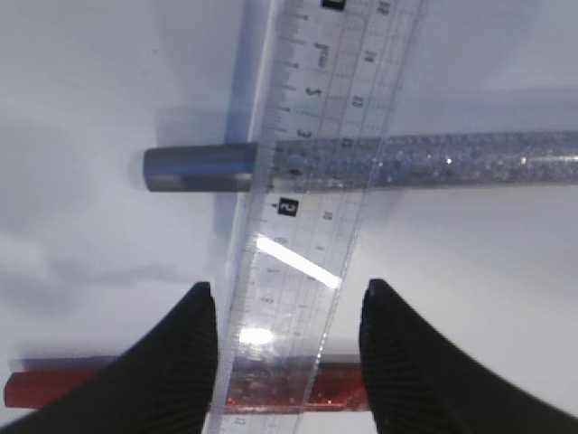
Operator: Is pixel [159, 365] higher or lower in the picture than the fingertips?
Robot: In the picture, pixel [159, 365] appears lower than the fingertips.
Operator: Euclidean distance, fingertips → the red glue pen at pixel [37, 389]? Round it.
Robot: I'd put it at 10cm.
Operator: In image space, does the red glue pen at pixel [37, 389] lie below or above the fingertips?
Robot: The red glue pen at pixel [37, 389] appears below the fingertips in the shot.
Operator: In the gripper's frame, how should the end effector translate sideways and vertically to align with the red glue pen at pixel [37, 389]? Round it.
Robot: To center the red glue pen at pixel [37, 389] on the tool axis, the gripper moves 8cm to the left and 5cm down.
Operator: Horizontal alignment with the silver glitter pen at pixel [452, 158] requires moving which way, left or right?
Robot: The answer is right.
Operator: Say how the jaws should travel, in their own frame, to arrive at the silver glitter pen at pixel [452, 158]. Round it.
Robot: It's 4cm to the right, 4cm up and 1cm forward in the gripper's frame.
